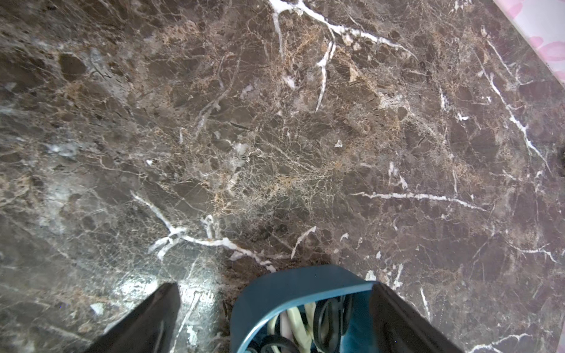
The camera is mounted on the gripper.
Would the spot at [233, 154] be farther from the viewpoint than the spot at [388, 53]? No.
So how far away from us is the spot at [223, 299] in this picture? 195 mm.
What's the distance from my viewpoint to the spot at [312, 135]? 221 mm.
